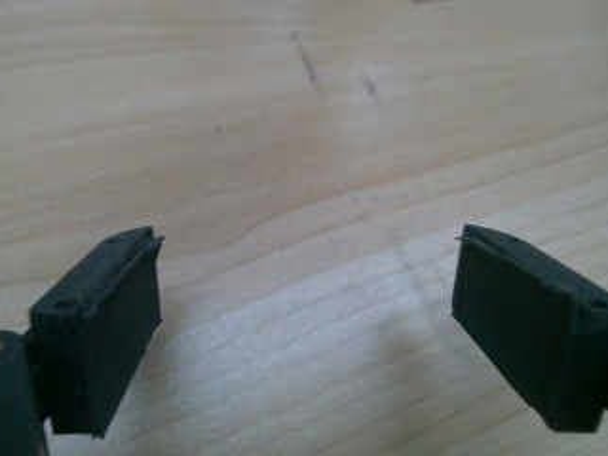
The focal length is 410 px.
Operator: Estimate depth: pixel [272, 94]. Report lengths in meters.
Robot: 0.179 m
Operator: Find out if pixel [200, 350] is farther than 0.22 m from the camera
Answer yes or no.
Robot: no
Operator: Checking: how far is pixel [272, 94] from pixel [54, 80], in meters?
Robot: 0.092 m
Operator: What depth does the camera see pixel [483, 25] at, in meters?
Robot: 0.235 m
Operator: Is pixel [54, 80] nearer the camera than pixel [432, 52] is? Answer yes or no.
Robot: yes
